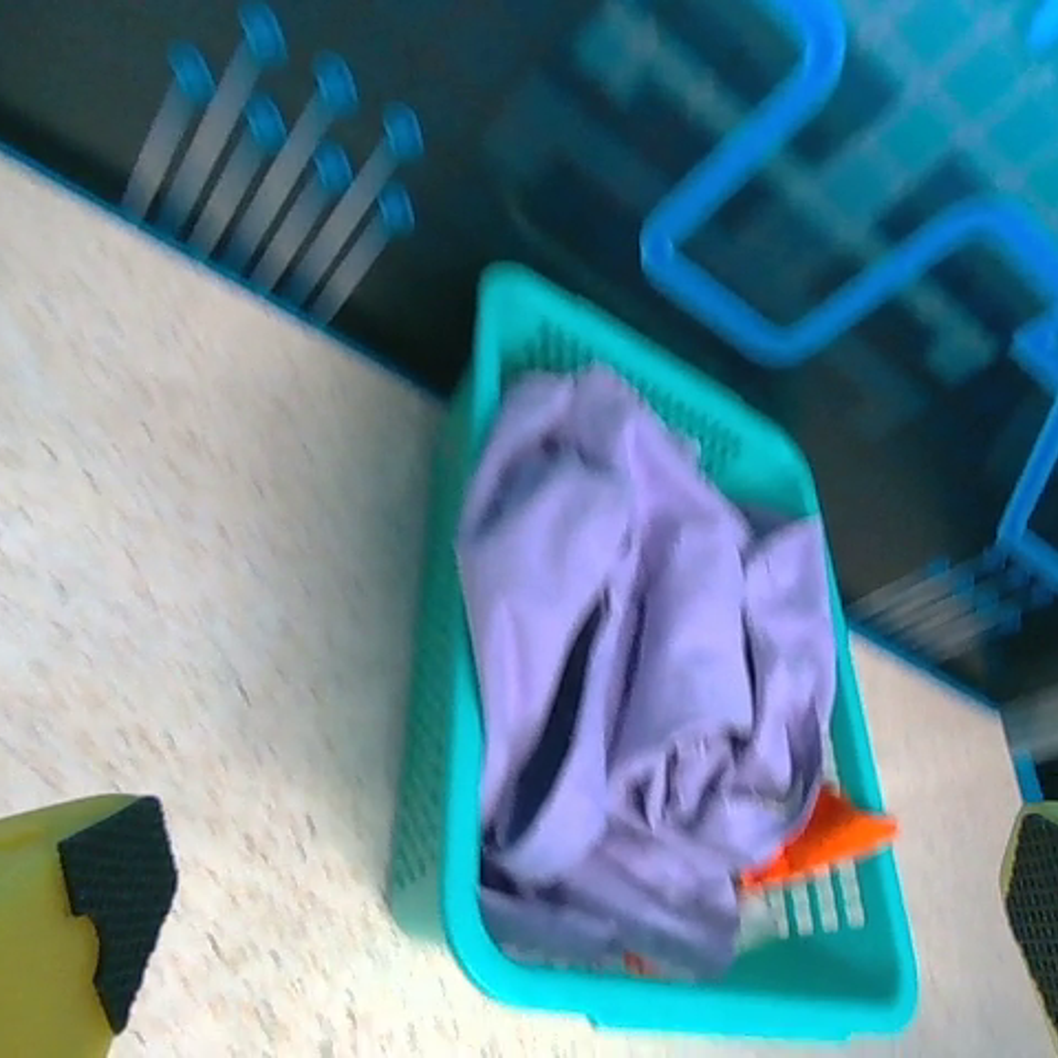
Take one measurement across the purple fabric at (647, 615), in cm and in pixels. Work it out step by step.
True span ≈ 25.4 cm
Edges: (633, 393), (670, 964)
Span in the image = √((670 − 633)² + (964 − 393)²) = 572 px
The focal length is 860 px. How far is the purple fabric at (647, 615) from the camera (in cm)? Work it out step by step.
Depth = focal length × true span ÷ span in the image = 860 × 25.4 ÷ 572 = 38.2 cm
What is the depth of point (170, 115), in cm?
41.6
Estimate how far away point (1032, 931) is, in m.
0.088
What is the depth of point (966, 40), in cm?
38.0
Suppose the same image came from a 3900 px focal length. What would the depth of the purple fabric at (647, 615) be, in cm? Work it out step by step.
Depth = focal length × true span ÷ span in the image = 3900 × 25.4 ÷ 572 = 173.2 cm
